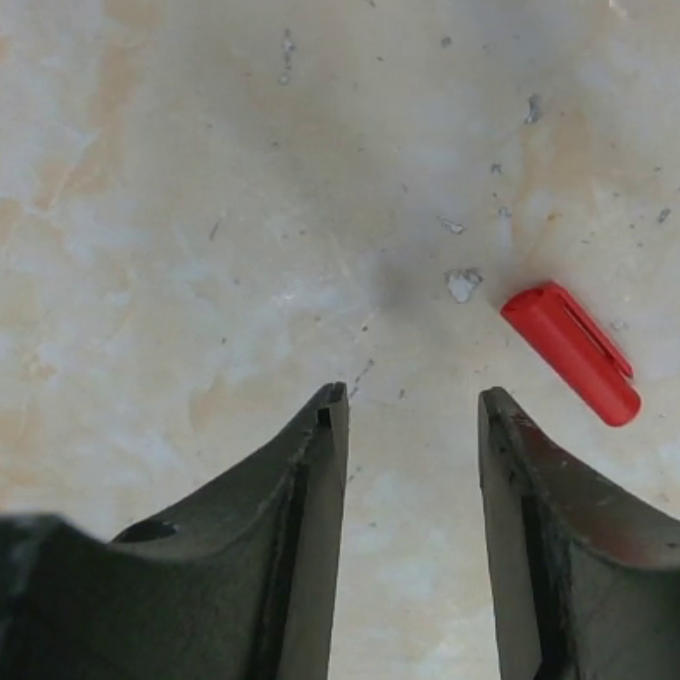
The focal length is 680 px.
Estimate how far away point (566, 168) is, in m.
0.147
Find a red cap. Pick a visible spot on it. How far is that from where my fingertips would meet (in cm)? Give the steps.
Where the fingertips would meet: pixel (415, 405), depth ≈ 14.9 cm
Red cap: pixel (549, 318), depth ≈ 15.5 cm
Forward = object depth - fingertip depth = 15.5 - 14.9 = 0.6 cm
Right of the fingertips ≈ 3.1 cm
Down from the fingertips ≈ -1.9 cm
Distance = √(forward² + right² + down²) = √(0.6² + 3.1² + (-1.9)²) = 3.7 cm
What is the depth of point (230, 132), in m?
0.152
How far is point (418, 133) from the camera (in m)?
0.147
